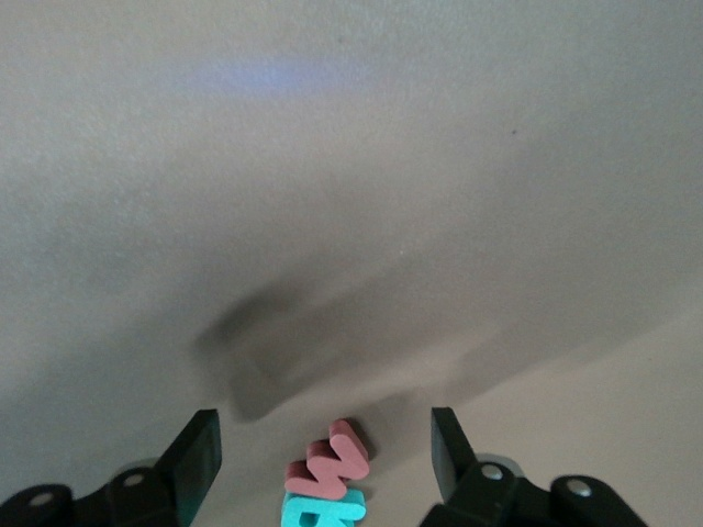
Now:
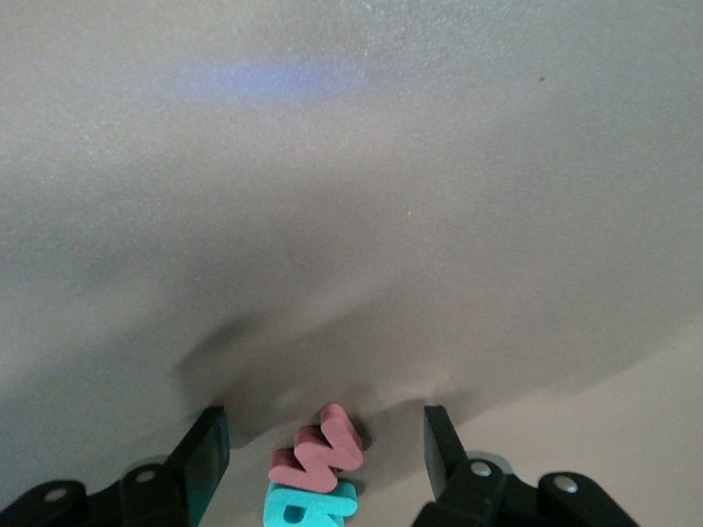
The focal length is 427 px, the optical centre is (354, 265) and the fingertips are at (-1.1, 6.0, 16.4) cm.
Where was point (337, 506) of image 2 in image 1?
[348, 512]
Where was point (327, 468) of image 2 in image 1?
[337, 478]
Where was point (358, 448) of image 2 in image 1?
[364, 460]
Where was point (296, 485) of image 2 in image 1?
[309, 494]
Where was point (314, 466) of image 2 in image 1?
[325, 476]
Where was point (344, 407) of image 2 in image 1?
[351, 421]
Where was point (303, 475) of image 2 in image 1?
[316, 485]
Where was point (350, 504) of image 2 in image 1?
[359, 509]
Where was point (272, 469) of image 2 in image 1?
[288, 480]
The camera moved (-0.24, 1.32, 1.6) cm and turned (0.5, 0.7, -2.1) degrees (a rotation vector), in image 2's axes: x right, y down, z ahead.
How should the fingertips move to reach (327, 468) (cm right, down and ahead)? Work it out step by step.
Same point in image 1: (337, 478)
Lens distortion: small
Corrected for the turn = (337, 478) rotated by (-0.5, -0.7, 2.1) degrees = (324, 482)
Parallax in y = 482 − 468 = 14 px
Pixels from centre = 482 − 265 = 217 px
Depth = (focal length × move down − pixels from centre × move ahead) ÷ parallax = (427 × 1.32 − 217 × 1.6) ÷ 14 = (563.64 − 347.2) ÷ 14 = 216.44 ÷ 14 = 15.5 cm
Right of the camera = (x − centre x) × depth ÷ focal length = (327 − 354) × 15.5 ÷ 427 = -1.0 cm
Down from the camera = (y − centre y) × depth ÷ focal length = (468 − 265) × 15.5 ÷ 427 = 7.4 cm
From the fingertips = (right, down, depth) − fingertips = (-1.0, 7.4, 15.5) − (-1.1, 6.0, 16.4) = (0.1, 1.4, -0.9) cm
Between the fingers? maybe
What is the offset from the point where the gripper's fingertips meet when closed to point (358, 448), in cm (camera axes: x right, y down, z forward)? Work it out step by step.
Same point in image 1: (364, 460)
Lens distortion: small
Corrected for the turn = (364, 460) rotated by (-0.5, -0.7, 2.1) degrees = (352, 465)
Parallax in y = 465 − 448 = 17 px
Pixels from centre = 465 − 265 = 200 px
Depth = (focal length × move down − pixels from centre × move ahead) ÷ parallax = (427 × 1.32 − 200 × 1.6) ÷ 17 = (563.64 − 320) ÷ 17 = 243.64 ÷ 17 = 14.3 cm
Right of the camera = (x − centre x) × depth ÷ focal length = (358 − 354) × 14.3 ÷ 427 = 0.1 cm
Down from the camera = (y − centre y) × depth ÷ focal length = (448 − 265) × 14.3 ÷ 427 = 6.1 cm
From the fingertips = (right, down, depth) − fingertips = (0.1, 6.1, 14.3) − (-1.1, 6.0, 16.4) = (1.2, 0.1, -2.1) cm
Between the fingers? yes
